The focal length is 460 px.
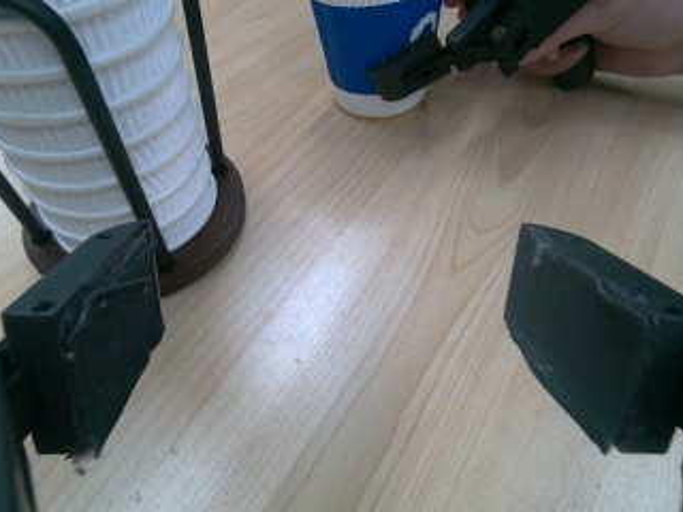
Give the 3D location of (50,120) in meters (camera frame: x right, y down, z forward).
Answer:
(-0.092, -0.043, 0.139)

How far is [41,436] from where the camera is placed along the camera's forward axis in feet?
0.234

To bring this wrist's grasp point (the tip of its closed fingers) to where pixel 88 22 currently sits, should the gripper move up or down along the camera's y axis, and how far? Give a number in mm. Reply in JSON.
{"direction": "up", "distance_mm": 69}

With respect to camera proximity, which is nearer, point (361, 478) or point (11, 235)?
point (361, 478)

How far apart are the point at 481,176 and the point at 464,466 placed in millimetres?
154

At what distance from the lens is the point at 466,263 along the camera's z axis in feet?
0.727

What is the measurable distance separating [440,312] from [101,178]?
0.480 feet

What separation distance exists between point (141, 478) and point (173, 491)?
13mm

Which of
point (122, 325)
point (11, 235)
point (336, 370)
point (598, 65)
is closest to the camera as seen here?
point (122, 325)

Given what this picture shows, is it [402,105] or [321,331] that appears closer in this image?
[321,331]

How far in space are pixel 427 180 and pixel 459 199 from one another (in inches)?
0.82

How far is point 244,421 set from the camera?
17.0 centimetres

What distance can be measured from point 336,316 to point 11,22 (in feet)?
0.488

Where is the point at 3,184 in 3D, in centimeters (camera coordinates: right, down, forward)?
(-13.7, -2.9, 17.7)

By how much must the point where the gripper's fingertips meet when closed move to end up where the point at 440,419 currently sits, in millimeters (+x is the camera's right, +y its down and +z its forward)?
(36, 59, 63)

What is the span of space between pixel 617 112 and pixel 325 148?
186mm

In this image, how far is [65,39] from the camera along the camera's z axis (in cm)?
11.7

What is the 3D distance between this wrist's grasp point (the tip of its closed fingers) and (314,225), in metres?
0.123

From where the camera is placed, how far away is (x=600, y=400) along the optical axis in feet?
0.274

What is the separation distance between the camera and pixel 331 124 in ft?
0.934

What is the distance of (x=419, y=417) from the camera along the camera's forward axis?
6.90 inches

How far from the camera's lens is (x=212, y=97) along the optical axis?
20.4cm

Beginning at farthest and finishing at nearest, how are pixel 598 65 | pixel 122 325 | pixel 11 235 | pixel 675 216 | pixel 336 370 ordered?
pixel 598 65
pixel 675 216
pixel 11 235
pixel 336 370
pixel 122 325

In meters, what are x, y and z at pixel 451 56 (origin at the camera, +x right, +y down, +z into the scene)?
(0.055, -0.100, 0.237)

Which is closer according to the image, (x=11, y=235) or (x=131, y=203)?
(x=131, y=203)

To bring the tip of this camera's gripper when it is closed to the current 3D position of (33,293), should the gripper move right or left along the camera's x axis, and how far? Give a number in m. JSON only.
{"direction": "left", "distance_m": 0.051}

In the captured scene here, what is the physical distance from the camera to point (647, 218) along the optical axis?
24.5 cm
